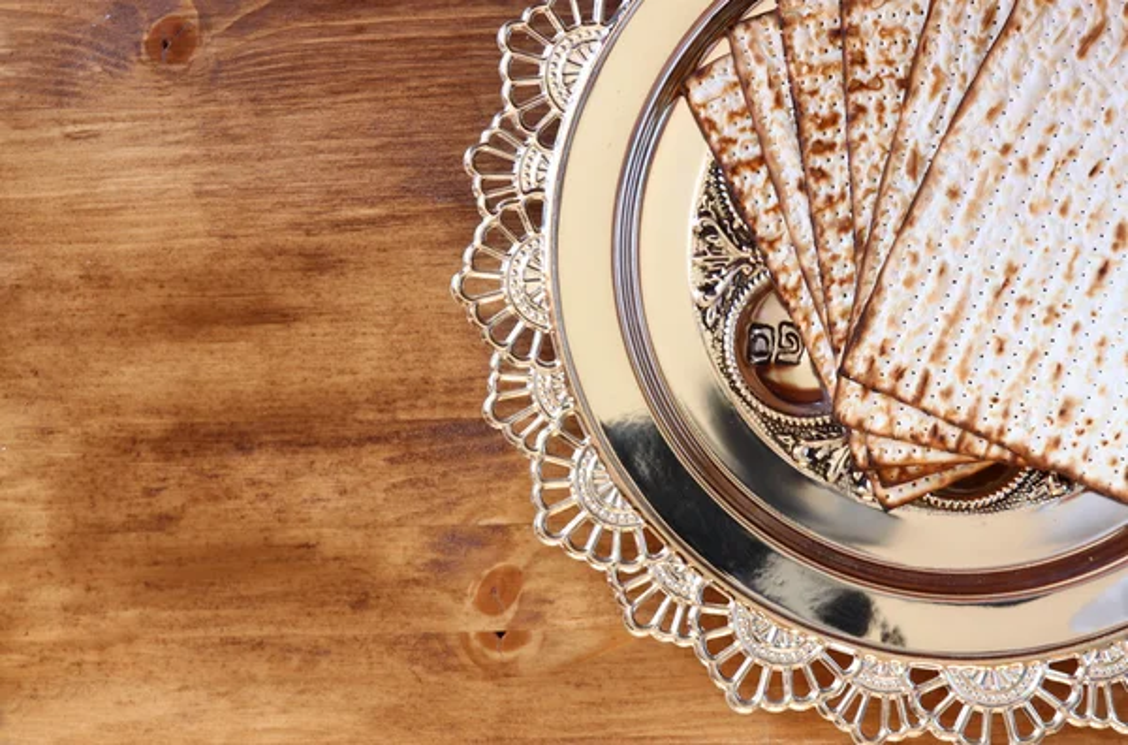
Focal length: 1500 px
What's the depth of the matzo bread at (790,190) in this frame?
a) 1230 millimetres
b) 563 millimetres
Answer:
b) 563 millimetres
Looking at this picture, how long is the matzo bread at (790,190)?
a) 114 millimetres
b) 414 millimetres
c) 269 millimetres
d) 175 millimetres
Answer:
d) 175 millimetres
